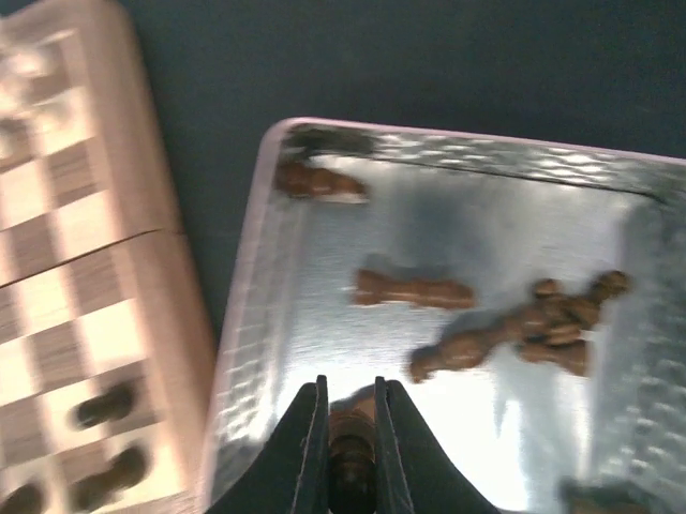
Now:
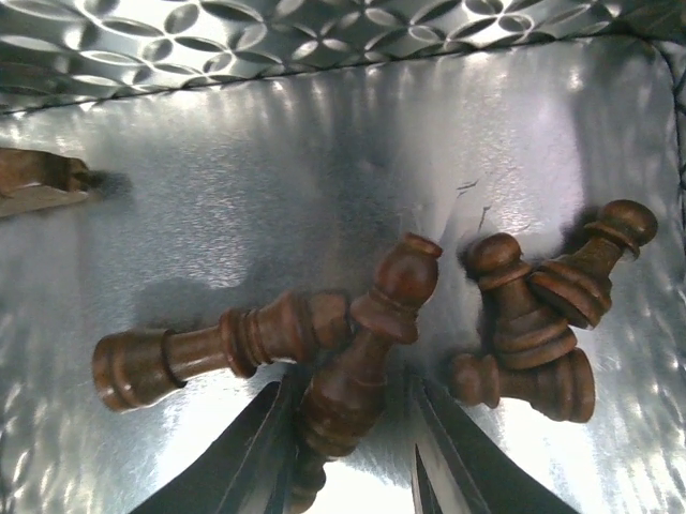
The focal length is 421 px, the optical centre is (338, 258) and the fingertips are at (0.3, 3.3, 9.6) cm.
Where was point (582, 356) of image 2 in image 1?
[583, 343]
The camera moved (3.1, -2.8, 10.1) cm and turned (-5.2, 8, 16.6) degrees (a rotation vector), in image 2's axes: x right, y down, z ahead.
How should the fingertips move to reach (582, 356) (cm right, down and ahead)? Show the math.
Same point in image 1: (583, 343)
Lens distortion: small
Corrected for the turn = (583, 343) rotated by (5.2, -8, -16.6) degrees = (517, 240)
Disparity in y = 240 - 356 = -116 px
Pixels from centre = 240 - 258 = -18 px
Depth = (focal length × move down - pixels from centre × move ahead) / disparity = (421 × (-2.8) - (-18) × 10.1) / (-116) = (-1178.8 - (-181.8)) / (-116) = -997 / (-116) = 8.6 cm
Right of the camera = (x - centre x) × depth / focal length = (582 - 338) × 8.6 / 421 = 5.0 cm
Down from the camera = (y - centre y) × depth / focal length = (356 - 258) × 8.6 / 421 = 2.0 cm
Offset = (right, down, depth) - fingertips = (5.0, 2.0, 8.6) - (0.3, 3.3, 9.6) = (4.7, -1.3, -1.0) cm
Between the fingers? maybe
